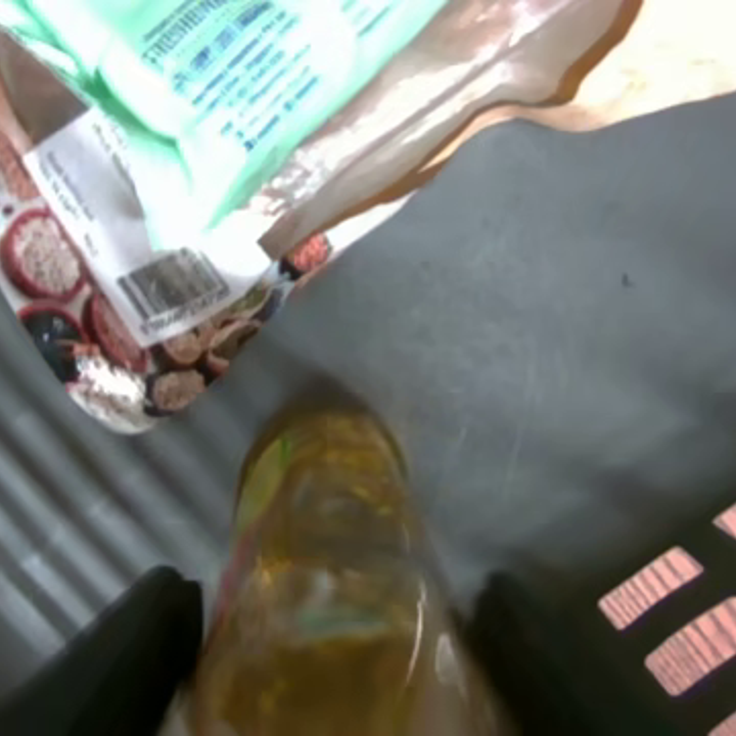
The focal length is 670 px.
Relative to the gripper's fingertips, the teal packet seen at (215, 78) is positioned 0.017 meters to the left, 0.067 meters up and 0.044 meters forward.
